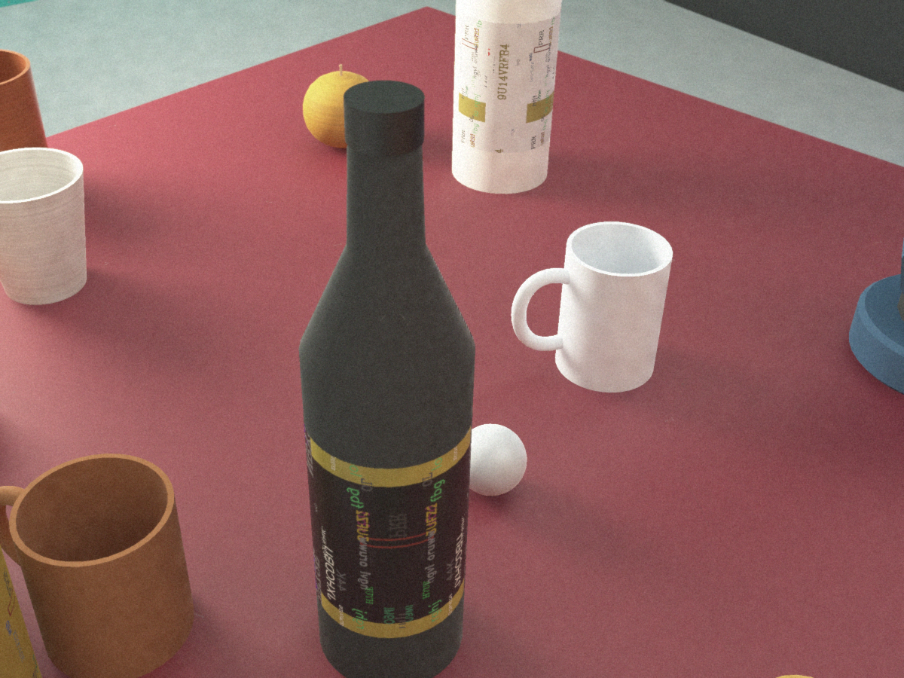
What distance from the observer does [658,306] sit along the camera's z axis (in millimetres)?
720

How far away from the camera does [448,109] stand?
1.12 meters

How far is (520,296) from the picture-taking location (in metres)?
0.72

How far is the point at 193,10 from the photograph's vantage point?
320.9cm

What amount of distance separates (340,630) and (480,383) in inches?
10.05

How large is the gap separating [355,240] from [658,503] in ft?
1.04

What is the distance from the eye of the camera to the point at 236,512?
2.119 ft

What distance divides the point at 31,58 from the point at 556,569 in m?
2.70

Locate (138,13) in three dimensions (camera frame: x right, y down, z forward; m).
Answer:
(-0.912, -0.949, 3.177)

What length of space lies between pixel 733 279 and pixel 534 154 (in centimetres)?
21.3

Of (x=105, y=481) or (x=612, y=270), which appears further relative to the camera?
(x=612, y=270)

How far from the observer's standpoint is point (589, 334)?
724 mm

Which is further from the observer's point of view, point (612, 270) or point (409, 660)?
point (612, 270)

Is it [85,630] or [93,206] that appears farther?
[93,206]

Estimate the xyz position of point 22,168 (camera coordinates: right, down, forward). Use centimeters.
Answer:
(-32.4, -12.9, 82.2)

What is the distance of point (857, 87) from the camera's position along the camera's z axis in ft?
9.37

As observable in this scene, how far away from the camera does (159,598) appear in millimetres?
534
